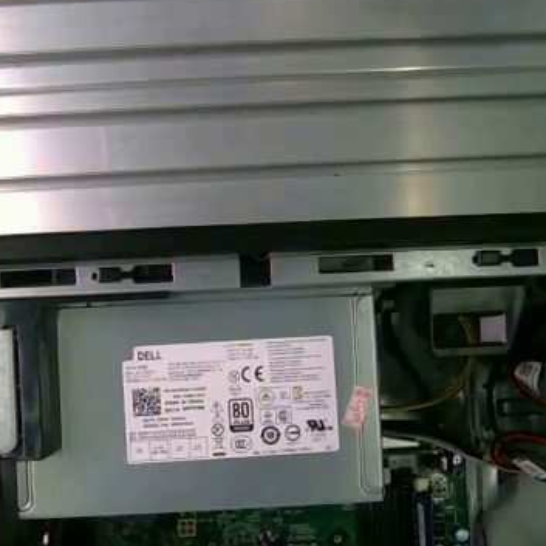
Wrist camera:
Input: Moving the grey box at [88, 478] away from the photo's centre by pulling: which side is the puller on, left or right?
a. left b. right
Output: a.
Input: If this image were split down the middle into two tiles, which tile would hold the part of the grey box at [88, 478], right or left?
a. left b. right
Output: a.
